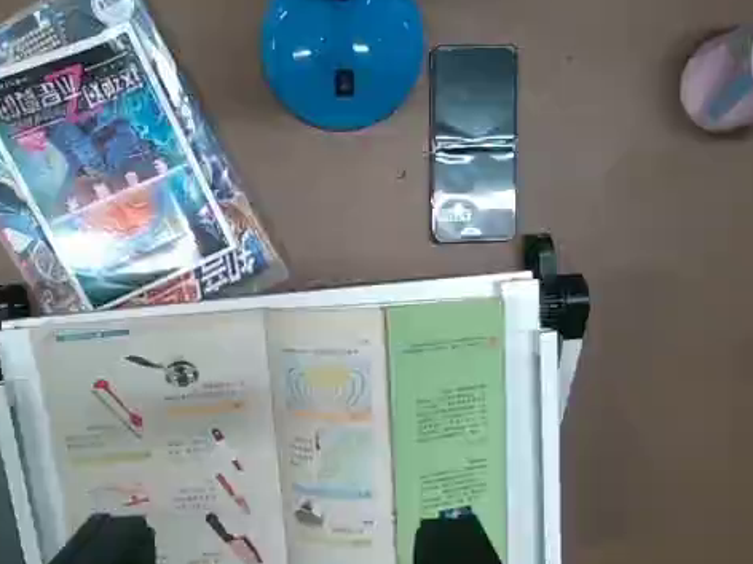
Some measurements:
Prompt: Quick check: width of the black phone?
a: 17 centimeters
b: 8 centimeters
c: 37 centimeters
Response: b

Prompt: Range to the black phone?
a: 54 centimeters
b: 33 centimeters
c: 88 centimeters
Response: a

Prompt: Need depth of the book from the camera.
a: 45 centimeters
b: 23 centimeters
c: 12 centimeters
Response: a

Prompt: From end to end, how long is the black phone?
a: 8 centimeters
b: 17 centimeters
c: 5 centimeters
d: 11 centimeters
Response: b

